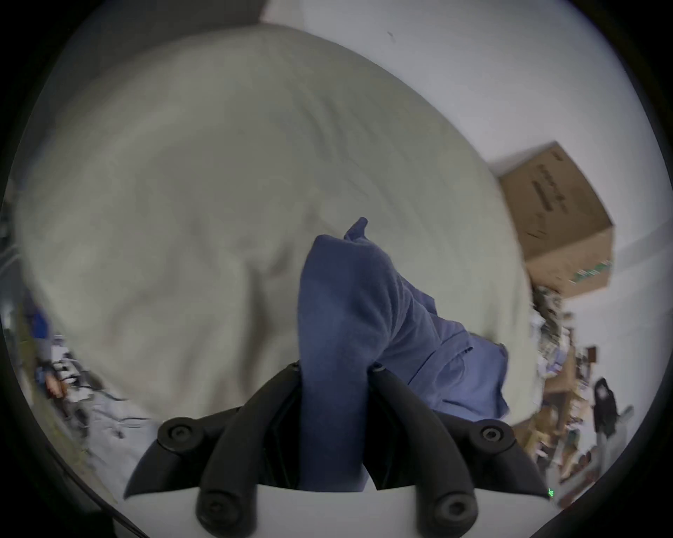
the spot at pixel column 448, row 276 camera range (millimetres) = 258
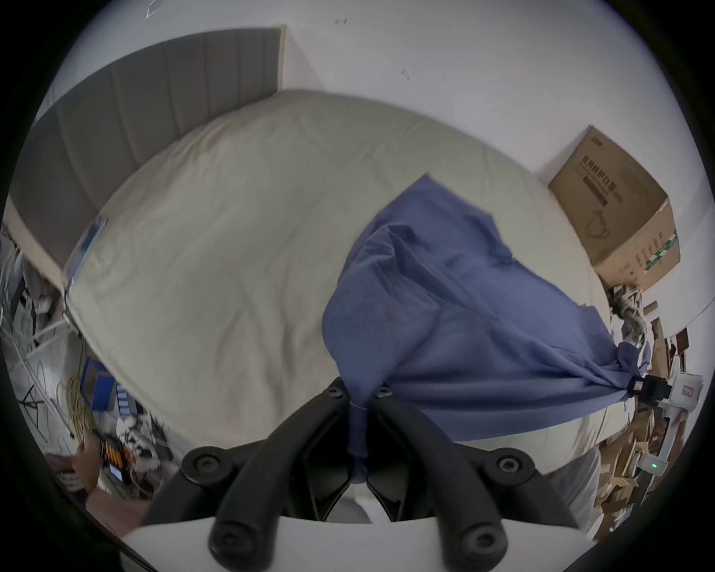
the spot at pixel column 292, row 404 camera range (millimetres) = 163
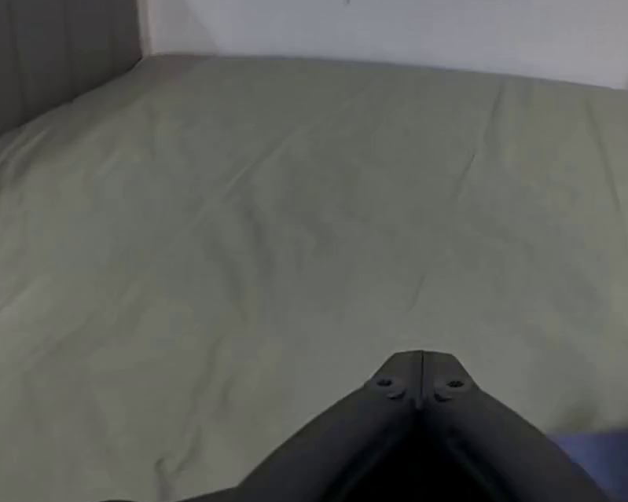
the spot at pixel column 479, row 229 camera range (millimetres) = 483
